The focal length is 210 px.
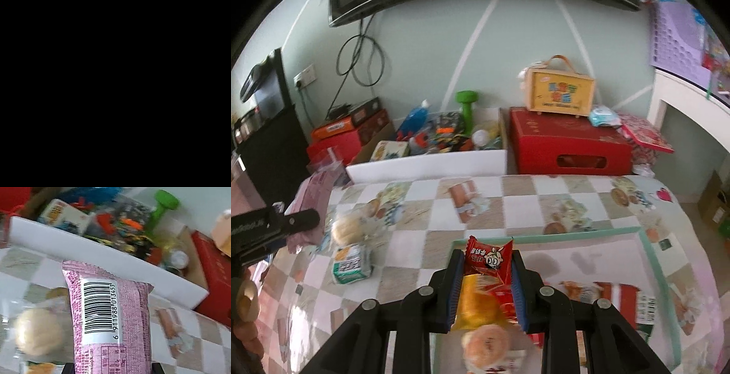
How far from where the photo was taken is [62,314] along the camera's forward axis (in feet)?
0.79

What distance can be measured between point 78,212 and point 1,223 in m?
0.20

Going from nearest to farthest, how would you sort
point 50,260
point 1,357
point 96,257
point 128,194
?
point 1,357
point 50,260
point 96,257
point 128,194

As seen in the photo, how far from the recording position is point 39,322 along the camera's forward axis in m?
0.21

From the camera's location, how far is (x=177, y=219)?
63.9 centimetres

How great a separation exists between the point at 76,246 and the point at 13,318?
0.17 meters

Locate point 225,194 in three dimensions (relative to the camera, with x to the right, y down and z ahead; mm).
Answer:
(335, -280, 553)

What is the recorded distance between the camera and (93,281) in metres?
0.12

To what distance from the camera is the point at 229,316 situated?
500 millimetres

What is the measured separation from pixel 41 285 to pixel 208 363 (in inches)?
12.25

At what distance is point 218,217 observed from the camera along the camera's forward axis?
605 millimetres

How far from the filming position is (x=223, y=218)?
584 millimetres

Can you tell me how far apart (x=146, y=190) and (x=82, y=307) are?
0.58 metres

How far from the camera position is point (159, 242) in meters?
0.59

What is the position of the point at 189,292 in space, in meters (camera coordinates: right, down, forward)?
(0.152, 0.021, 0.414)

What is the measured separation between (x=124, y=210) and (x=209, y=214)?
275 mm

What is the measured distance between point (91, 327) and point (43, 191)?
45.8 centimetres

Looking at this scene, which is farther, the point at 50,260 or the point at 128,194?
the point at 128,194

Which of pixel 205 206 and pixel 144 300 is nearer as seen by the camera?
pixel 144 300

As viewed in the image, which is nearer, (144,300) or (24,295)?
(144,300)

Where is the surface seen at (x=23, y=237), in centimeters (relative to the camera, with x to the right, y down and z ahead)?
(-16.8, -8.5, 36.0)

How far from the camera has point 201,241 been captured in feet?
1.94

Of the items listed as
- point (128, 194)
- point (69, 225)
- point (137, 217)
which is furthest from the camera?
point (128, 194)
